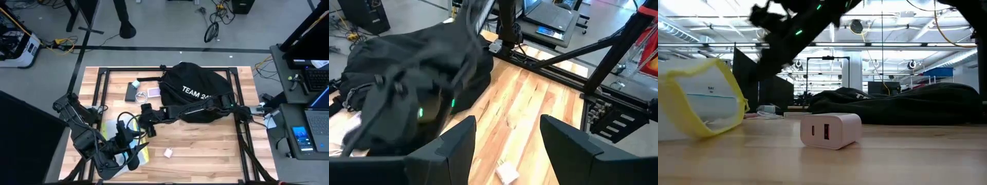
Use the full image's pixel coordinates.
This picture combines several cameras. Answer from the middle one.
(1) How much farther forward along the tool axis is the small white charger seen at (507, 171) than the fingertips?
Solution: 9.2 inches
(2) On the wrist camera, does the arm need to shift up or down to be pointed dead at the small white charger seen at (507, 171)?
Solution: down
